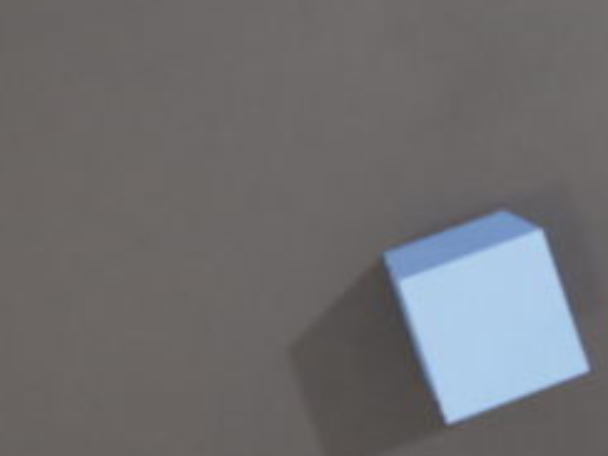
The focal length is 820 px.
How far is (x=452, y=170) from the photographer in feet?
0.91

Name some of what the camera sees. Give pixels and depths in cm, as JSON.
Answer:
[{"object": "cube", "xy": [487, 312], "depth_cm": 23.8}]

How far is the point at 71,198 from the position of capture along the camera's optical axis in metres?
0.28

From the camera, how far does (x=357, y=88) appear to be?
0.27 metres

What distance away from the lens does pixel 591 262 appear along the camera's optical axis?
28.1 cm

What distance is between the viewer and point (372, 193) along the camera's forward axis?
0.28 meters

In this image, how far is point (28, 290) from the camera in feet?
0.93

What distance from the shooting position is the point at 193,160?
276 mm

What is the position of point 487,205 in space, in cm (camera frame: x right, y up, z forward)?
(6.3, 0.8, 27.8)

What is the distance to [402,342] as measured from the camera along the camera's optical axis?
285 millimetres
